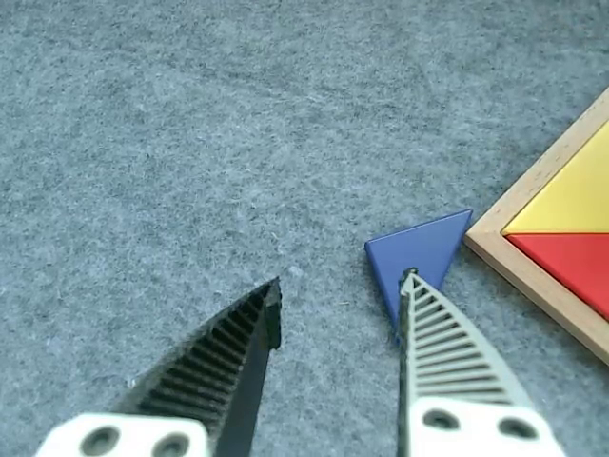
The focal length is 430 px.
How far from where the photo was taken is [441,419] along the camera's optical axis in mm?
73

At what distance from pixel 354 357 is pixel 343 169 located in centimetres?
8.3

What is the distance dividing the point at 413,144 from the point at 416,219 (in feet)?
0.12

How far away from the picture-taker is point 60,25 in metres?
0.24

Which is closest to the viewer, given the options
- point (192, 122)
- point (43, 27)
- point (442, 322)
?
point (442, 322)

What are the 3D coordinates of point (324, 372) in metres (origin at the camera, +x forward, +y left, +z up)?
(0.170, -0.008, -0.056)

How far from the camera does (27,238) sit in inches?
7.91

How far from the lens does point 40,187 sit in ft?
0.69

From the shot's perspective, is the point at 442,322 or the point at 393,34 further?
the point at 393,34

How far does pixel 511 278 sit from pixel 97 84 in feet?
0.73

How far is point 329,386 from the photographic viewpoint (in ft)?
0.55

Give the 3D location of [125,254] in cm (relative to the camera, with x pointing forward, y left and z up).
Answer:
(19.4, 8.1, -1.1)

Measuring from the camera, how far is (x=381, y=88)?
210 mm

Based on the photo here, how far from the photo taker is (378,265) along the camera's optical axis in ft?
0.57

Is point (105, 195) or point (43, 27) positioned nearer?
point (105, 195)

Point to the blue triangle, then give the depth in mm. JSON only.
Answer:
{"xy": [419, 248], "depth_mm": 174}

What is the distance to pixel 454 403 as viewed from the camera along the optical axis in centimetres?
7.3

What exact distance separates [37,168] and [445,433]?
0.22 metres
